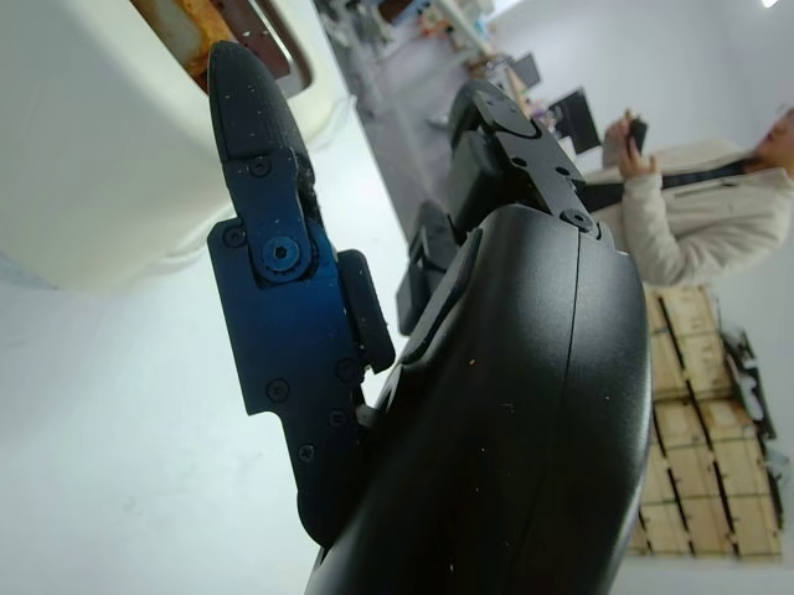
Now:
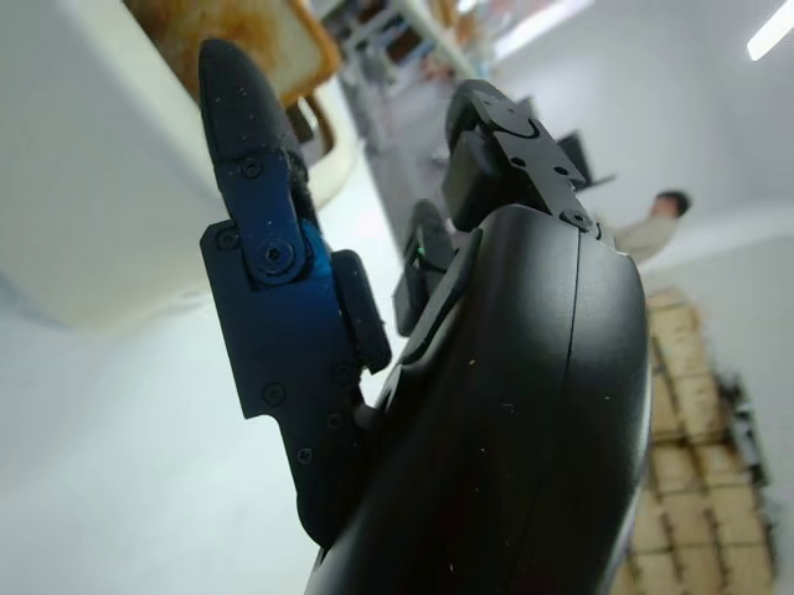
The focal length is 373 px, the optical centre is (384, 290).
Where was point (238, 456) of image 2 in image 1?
[241, 413]
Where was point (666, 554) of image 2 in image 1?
[672, 505]
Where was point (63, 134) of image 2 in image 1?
[25, 73]
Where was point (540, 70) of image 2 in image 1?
[541, 22]
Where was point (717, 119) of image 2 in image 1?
[726, 68]
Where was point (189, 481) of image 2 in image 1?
[192, 437]
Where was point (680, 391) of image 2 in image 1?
[685, 349]
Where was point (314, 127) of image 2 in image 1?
[290, 59]
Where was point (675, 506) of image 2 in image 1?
[680, 460]
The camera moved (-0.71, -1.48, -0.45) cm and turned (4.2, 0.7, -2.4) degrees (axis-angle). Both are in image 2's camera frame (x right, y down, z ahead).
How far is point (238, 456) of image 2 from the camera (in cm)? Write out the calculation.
In image 1: (241, 413)
Lens distortion: small
Corrected for the turn = (241, 413) rotated by (-4.2, -0.7, 2.4) degrees = (226, 438)
Parallax in y = 438 - 456 = -18 px
Pixels from centre = 438 - 290 = 148 px
Depth = (focal length * move down - pixels from centre * move ahead) / parallax = (373 * (-1.48) - 148 * (-0.45)) / (-18) = (-552.04 - (-66.6)) / (-18) = -485.44 / (-18) = 27.0 cm
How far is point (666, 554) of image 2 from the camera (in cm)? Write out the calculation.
In image 1: (672, 505)
Lens distortion: too large to triangulate
Depth by eye: about 226.6 cm
